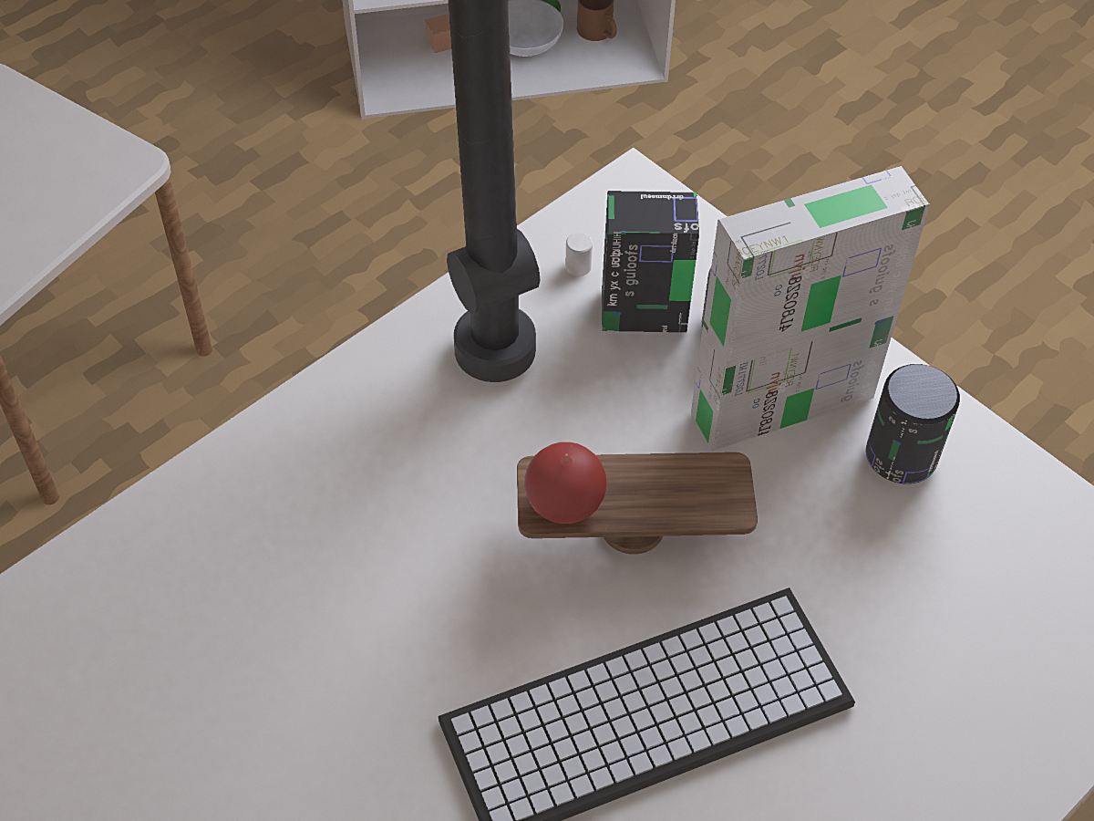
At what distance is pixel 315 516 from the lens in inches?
62.68

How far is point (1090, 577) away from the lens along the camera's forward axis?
1.560 meters

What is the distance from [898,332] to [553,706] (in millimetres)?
1611

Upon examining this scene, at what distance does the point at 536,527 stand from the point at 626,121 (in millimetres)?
1828

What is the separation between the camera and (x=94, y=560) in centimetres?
155.9

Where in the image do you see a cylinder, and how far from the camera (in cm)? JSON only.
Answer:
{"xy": [578, 254], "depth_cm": 175.5}

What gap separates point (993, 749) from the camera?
1.451 metres

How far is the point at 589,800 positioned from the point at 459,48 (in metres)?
0.662

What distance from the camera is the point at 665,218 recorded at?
1625mm

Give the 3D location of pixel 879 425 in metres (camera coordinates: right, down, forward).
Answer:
(0.328, 0.015, 1.584)

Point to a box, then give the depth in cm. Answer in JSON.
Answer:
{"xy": [649, 260], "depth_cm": 164.5}

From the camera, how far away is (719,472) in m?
1.552

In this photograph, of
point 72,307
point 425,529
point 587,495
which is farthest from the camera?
point 72,307

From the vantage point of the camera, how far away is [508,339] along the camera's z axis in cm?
167.0

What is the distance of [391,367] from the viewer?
1706mm

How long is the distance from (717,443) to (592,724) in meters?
0.342

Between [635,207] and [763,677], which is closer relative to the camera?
[763,677]

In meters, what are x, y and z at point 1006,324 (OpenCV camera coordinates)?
(0.831, -0.156, 2.896)

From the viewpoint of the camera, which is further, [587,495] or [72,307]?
[72,307]
